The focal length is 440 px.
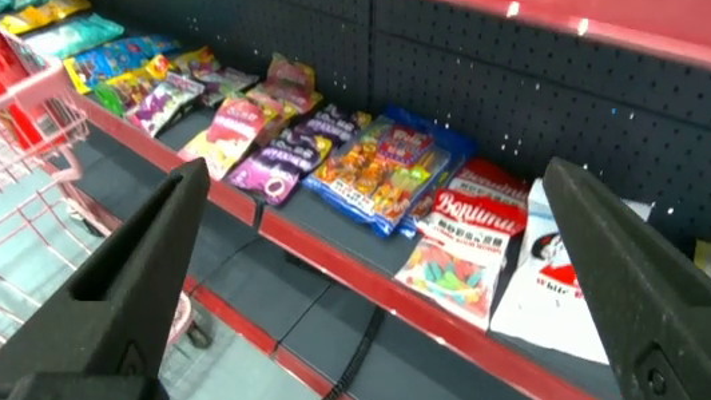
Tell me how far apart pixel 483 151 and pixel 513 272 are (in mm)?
246

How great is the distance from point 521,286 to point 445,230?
115 millimetres

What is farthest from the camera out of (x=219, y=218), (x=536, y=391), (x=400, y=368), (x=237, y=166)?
(x=219, y=218)

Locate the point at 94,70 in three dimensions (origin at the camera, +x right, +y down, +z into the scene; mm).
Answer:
(-542, -270, 895)

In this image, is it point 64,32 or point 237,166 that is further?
point 64,32

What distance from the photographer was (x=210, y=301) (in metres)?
1.04

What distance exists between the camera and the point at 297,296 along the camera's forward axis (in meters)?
1.03

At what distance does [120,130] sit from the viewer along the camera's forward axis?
2.748 ft

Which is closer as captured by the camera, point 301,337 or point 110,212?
point 301,337

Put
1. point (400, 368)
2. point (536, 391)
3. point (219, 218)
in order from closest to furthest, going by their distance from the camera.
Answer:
point (536, 391)
point (400, 368)
point (219, 218)

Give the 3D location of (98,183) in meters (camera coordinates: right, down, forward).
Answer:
(-0.752, -0.047, 1.271)

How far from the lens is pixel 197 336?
1054 mm

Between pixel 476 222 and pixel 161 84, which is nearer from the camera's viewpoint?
pixel 476 222

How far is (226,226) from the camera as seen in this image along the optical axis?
3.811 feet

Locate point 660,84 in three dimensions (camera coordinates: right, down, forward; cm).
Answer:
(36.8, -13.9, 54.0)

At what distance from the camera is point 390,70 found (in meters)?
0.75

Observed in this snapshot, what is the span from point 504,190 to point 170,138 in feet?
1.91

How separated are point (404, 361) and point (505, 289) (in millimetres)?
443

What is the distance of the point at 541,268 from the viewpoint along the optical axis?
1.811ft

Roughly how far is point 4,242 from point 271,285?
862 millimetres

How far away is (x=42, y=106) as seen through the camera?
57.9 centimetres

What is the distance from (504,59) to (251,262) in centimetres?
74.6

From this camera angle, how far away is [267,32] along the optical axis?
0.87 metres
